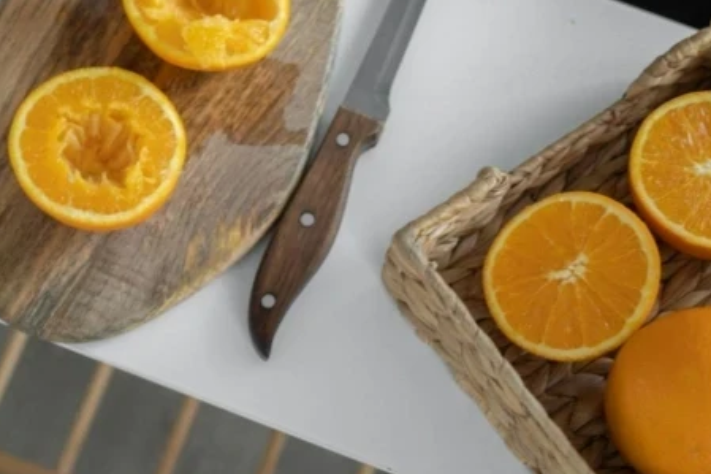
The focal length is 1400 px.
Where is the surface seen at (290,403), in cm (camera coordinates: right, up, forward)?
(-4, -10, 88)

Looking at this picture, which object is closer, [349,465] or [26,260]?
[26,260]

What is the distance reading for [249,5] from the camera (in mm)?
922

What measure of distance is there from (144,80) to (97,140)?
50 millimetres

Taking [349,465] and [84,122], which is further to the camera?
[349,465]

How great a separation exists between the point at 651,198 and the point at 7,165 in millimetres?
408

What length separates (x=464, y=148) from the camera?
958mm

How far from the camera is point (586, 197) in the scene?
86cm

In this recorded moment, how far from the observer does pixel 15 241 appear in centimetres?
88

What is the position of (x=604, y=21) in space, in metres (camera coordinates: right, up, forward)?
(0.18, 0.15, 1.01)

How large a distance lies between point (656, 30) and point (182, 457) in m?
0.73

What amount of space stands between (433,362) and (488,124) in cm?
17

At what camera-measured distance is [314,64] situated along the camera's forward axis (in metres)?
0.94

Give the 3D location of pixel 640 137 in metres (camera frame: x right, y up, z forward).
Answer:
(0.18, 0.06, 0.87)

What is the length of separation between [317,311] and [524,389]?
178mm

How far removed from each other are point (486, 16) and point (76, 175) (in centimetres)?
32

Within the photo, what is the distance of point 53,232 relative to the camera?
2.89 feet

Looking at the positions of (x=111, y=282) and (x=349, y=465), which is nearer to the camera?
(x=111, y=282)

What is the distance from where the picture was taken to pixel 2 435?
1466 millimetres

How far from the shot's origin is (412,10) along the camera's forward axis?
964 millimetres

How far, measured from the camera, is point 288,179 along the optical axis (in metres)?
0.91
